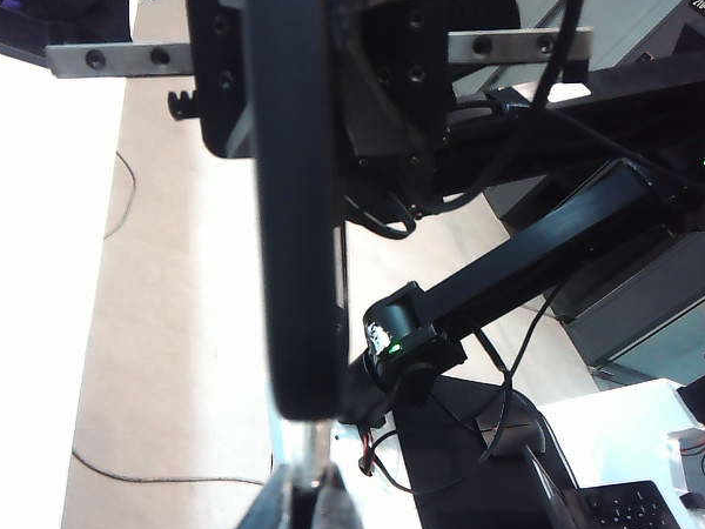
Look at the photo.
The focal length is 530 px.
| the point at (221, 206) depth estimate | 1955 mm |
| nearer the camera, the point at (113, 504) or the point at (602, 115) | the point at (602, 115) |
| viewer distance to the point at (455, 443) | 588 mm |
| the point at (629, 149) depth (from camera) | 342 mm |
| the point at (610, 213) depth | 388 mm |
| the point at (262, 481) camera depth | 1294 mm |
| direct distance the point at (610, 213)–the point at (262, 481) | 1141 mm |
